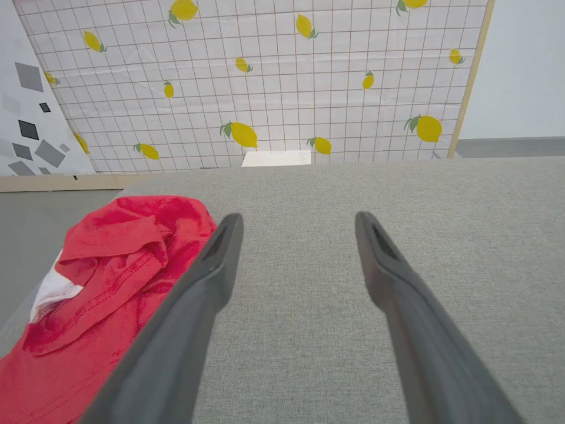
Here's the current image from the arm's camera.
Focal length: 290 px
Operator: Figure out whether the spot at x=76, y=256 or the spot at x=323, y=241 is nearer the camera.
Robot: spot at x=76, y=256
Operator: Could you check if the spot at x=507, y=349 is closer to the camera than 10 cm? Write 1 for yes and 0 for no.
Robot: 0
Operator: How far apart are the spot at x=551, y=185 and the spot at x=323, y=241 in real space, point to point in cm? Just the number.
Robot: 31.5
